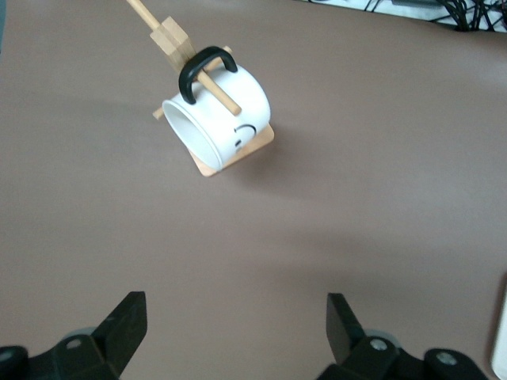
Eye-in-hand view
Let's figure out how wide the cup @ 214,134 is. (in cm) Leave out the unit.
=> 10.0
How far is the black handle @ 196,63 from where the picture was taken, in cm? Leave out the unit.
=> 27.7
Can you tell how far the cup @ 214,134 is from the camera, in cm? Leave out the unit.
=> 30.4
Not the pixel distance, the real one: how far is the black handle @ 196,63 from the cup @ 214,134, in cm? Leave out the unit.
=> 6.6
